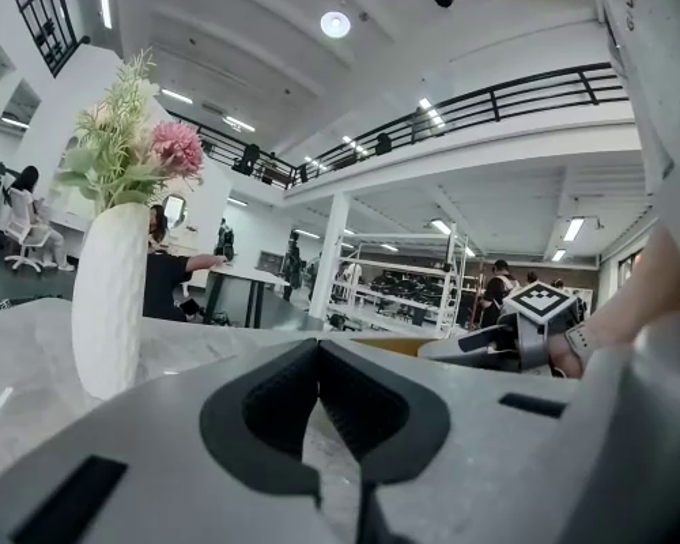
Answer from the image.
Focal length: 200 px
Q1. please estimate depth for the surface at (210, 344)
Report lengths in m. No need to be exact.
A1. Approximately 0.33 metres.

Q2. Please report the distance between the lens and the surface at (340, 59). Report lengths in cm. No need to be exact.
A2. Approximately 353 centimetres.

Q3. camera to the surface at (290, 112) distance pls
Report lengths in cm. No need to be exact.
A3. Close to 541 centimetres.

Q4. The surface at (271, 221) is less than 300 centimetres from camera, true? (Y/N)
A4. N.

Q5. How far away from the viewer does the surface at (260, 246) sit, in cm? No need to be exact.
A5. 577 centimetres from the camera.

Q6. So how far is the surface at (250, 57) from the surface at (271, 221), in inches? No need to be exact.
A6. It's about 189 inches.

